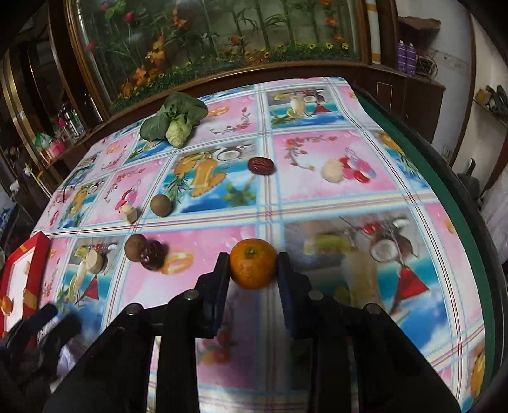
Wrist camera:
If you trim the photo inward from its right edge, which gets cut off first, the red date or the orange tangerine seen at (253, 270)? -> the orange tangerine
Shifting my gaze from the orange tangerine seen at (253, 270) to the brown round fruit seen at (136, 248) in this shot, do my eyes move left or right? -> left
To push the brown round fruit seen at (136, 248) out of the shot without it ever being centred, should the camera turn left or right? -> right
